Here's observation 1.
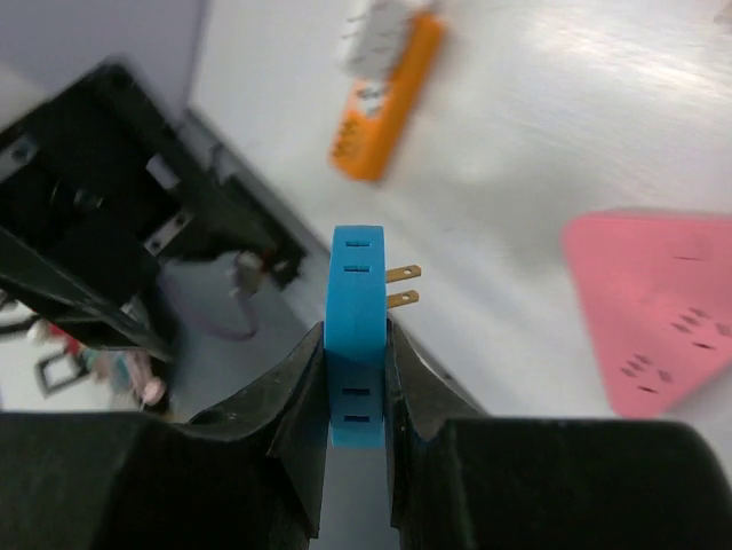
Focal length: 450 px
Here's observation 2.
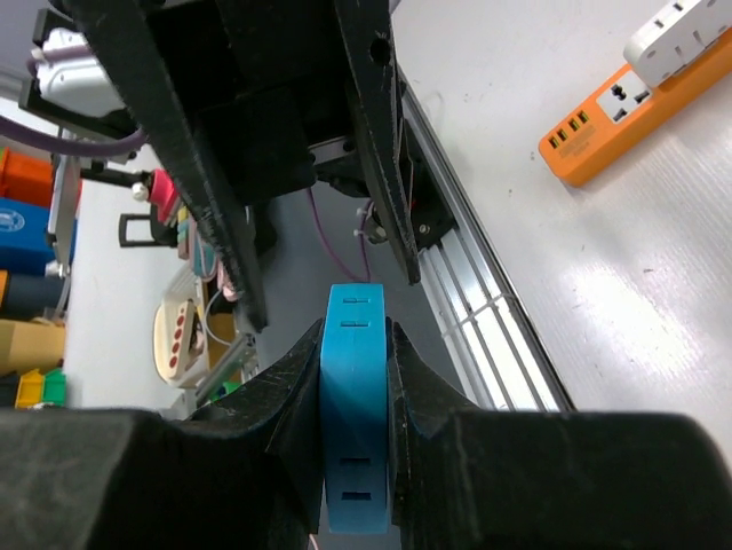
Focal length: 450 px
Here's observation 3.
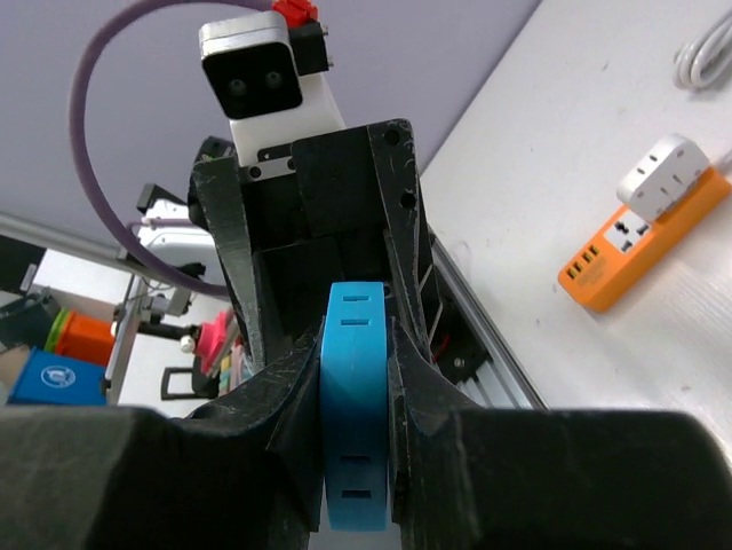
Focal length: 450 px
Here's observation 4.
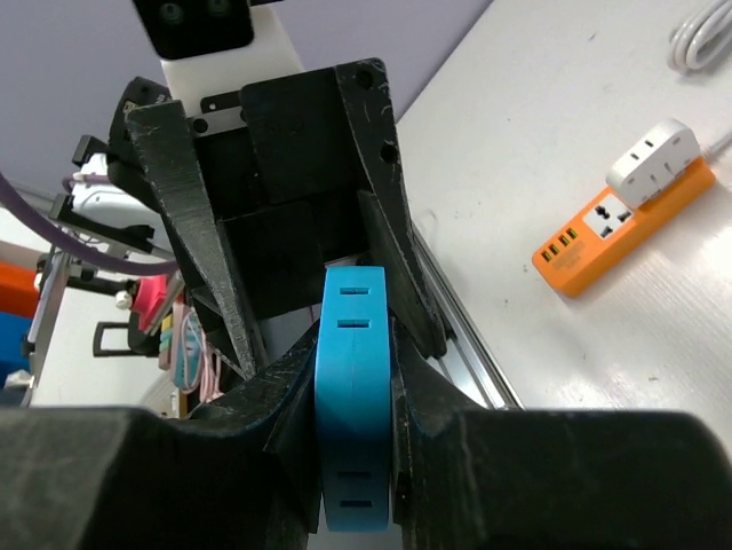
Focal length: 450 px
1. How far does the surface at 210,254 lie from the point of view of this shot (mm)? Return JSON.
{"answer_mm": 157}
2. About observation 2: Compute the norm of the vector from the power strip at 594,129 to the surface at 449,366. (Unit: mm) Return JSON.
{"answer_mm": 276}
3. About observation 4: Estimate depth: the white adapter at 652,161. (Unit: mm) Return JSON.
{"answer_mm": 338}
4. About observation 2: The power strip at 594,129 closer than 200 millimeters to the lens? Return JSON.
{"answer": false}
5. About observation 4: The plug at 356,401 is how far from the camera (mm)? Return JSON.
{"answer_mm": 93}
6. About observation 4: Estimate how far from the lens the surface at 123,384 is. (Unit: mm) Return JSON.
{"answer_mm": 1625}
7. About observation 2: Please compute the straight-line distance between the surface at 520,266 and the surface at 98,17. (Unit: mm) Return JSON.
{"answer_mm": 397}
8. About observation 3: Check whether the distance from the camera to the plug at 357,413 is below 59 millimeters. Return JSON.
{"answer": false}
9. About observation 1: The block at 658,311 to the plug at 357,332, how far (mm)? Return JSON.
{"answer_mm": 226}
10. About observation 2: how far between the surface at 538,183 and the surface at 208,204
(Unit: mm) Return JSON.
{"answer_mm": 376}
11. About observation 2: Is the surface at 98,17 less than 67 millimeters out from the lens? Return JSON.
{"answer": false}
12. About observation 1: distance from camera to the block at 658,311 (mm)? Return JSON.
{"answer_mm": 263}
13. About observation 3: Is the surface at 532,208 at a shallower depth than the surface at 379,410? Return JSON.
{"answer": false}
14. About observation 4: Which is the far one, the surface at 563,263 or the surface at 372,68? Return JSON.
{"answer": "surface at 563,263"}
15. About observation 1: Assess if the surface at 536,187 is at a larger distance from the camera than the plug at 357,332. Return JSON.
{"answer": true}
